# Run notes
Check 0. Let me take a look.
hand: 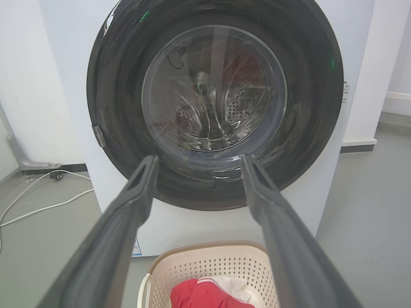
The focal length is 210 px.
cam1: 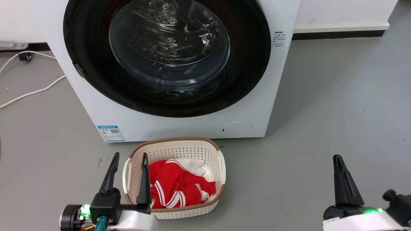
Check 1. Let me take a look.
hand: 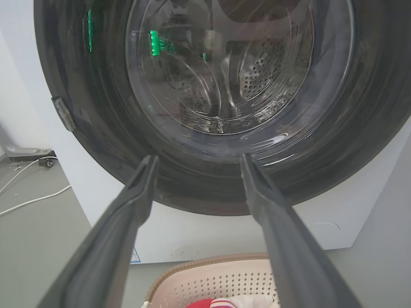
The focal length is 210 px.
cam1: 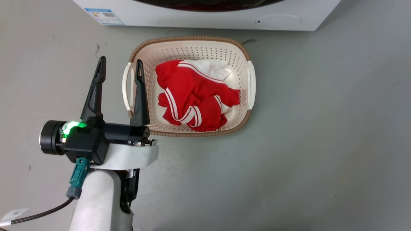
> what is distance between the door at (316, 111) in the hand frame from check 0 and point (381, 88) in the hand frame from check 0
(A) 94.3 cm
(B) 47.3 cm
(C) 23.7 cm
(A) 94.3 cm
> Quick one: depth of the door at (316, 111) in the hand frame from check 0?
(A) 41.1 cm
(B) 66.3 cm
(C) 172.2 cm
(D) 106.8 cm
(A) 41.1 cm
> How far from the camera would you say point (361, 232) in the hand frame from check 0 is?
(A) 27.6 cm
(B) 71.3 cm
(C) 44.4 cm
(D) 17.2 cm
(B) 71.3 cm
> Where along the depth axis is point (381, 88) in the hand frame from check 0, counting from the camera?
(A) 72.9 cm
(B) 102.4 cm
(B) 102.4 cm
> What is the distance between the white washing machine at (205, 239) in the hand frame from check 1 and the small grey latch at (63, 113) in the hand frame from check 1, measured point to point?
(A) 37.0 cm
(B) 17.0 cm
(A) 37.0 cm
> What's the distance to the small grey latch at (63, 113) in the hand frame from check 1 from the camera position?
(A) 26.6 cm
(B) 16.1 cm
(A) 26.6 cm
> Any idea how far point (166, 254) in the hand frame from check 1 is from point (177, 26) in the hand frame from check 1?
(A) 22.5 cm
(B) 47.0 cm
(B) 47.0 cm
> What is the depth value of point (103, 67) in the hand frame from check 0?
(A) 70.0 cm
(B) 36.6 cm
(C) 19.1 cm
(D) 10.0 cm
(B) 36.6 cm
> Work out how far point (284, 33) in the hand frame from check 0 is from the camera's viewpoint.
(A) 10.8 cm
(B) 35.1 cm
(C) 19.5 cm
(B) 35.1 cm
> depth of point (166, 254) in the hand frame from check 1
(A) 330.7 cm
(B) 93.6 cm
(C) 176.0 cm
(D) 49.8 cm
(D) 49.8 cm
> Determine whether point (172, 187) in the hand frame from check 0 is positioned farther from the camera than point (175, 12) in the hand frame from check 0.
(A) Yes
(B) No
(A) Yes
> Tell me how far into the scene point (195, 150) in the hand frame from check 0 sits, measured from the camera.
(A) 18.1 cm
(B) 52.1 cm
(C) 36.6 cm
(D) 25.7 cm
(B) 52.1 cm
